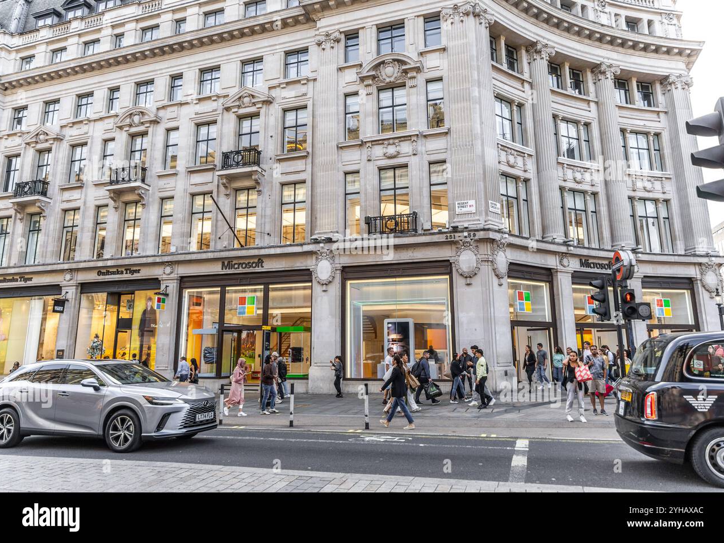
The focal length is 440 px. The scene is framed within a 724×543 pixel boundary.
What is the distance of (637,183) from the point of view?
2544 centimetres

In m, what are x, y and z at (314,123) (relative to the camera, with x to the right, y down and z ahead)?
(-2.48, -7.77, 22.93)

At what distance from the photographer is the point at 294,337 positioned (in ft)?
70.1

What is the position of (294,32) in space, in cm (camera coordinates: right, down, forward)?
(-370, -1320, 2407)

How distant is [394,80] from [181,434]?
18750mm

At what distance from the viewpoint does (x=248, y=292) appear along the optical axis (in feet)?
73.7

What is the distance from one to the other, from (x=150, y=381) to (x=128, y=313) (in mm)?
17459

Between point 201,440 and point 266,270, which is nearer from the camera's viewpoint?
point 201,440

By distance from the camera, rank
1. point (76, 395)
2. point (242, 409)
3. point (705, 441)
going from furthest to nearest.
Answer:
point (242, 409)
point (76, 395)
point (705, 441)

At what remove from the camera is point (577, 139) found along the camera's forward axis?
2496 cm

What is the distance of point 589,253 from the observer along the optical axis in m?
22.8

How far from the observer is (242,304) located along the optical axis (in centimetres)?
2251

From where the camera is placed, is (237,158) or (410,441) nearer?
(410,441)

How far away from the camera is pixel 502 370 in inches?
705

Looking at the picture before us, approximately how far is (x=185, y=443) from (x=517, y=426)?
8067 mm

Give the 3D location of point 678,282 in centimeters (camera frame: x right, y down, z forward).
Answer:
(1768, 62, 2436)

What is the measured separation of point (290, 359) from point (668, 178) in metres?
24.1

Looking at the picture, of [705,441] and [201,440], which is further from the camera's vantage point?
[201,440]

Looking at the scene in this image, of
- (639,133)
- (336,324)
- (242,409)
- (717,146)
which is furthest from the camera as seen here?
(639,133)

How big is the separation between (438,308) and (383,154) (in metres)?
7.84

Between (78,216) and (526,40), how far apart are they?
2786 cm

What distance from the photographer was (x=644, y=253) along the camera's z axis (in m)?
23.6

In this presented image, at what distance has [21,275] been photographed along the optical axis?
2687 centimetres
